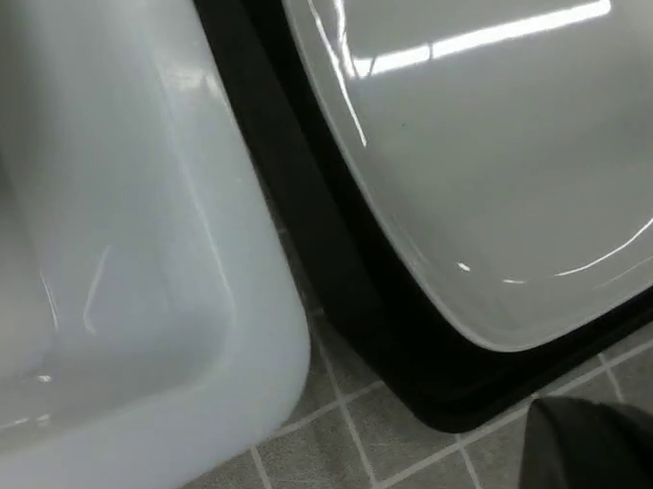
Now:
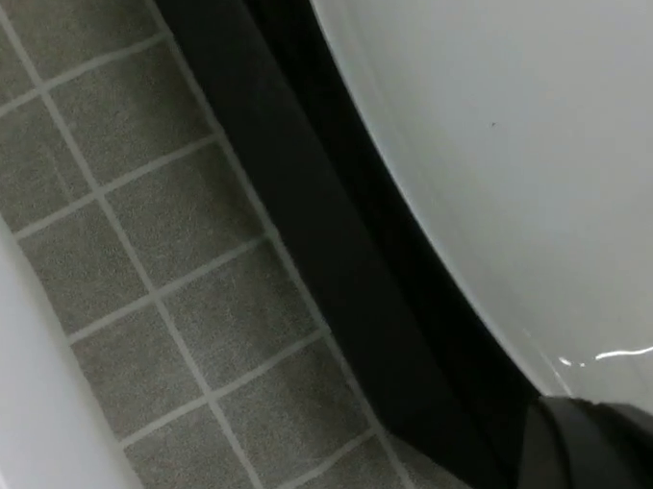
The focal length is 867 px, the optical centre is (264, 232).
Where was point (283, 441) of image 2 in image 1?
hidden
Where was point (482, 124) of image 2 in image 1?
[402, 110]
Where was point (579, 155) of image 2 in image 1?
[466, 146]
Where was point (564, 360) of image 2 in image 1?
[451, 287]
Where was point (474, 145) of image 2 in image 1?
[396, 123]
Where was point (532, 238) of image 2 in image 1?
[432, 197]
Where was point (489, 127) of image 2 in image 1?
[407, 113]
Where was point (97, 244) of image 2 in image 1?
hidden
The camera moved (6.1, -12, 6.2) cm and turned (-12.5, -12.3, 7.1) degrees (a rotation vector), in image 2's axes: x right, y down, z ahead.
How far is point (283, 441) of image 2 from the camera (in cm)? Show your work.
Match in image 1: hidden, so can't triangulate
Depth: about 29.4 cm
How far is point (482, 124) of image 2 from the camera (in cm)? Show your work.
Match in image 1: (402, 110)
Lens distortion: small
With the camera's turn undone = (402, 110) rotated by (12.5, 12.3, -7.1) degrees = (587, -138)
Parallax in y = -138 - 124 = -262 px
Pixels from centre = -138 - 232 = -370 px
Depth = (focal length * move down - pixels from centre * move ahead) / parallax = (867 * (-12) - (-370) * 6.2) / (-262) = (-10404 - (-2294)) / (-262) = -8110 / (-262) = 31.0 cm
